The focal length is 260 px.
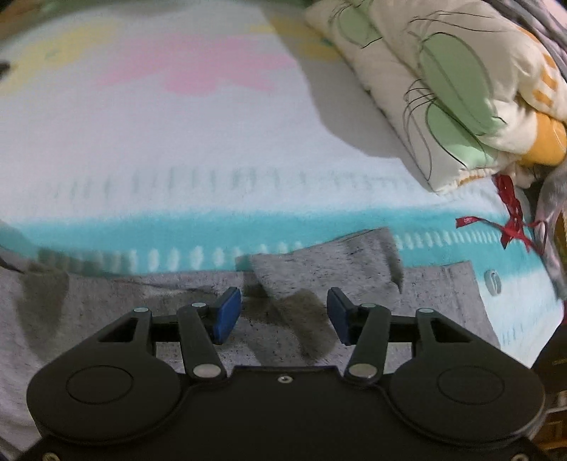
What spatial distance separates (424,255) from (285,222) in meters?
0.152

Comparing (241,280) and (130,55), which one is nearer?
(241,280)

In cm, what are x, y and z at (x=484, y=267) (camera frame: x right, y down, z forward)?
(25.9, 3.8, 28.1)

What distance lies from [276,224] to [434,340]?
168 mm

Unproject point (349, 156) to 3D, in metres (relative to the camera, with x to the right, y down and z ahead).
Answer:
(0.068, -0.094, 0.286)

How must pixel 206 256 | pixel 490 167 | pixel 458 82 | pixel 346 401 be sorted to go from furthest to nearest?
1. pixel 490 167
2. pixel 458 82
3. pixel 206 256
4. pixel 346 401

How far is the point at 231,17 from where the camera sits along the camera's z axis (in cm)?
43.3

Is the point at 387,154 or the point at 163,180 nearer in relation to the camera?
the point at 163,180

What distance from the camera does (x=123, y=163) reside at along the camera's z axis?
0.206m

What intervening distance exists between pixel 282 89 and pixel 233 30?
0.800 feet

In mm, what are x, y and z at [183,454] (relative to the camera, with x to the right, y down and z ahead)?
(-19, 38, 32)

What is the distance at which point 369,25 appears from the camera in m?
0.341

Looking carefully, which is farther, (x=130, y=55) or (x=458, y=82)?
(x=130, y=55)

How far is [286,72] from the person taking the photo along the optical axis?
0.346 meters

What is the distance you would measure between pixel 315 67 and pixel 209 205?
1.083 feet

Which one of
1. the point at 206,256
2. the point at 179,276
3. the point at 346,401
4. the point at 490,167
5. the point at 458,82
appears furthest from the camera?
the point at 490,167

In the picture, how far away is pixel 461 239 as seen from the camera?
0.934ft

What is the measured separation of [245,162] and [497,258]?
369 mm

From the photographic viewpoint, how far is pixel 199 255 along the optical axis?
0.189 m

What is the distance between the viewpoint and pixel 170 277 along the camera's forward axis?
15.7 centimetres

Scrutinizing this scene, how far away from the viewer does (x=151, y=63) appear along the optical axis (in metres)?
0.288

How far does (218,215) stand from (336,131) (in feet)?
0.609

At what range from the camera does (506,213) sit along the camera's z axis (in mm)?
345
